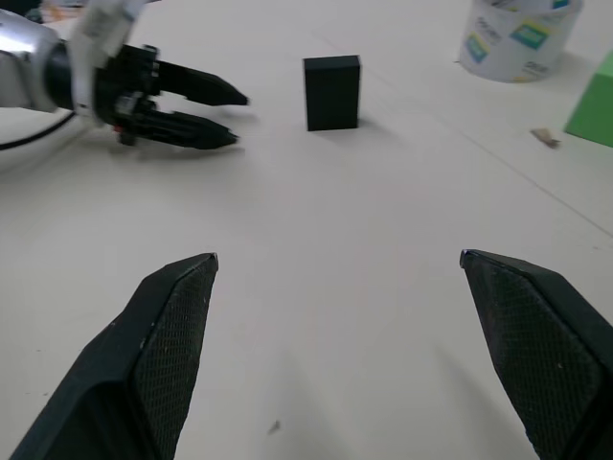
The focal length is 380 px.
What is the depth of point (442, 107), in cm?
34.6
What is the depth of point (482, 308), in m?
0.093
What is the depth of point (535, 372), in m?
0.071
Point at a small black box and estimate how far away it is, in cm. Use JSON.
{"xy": [330, 77], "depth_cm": 29.0}
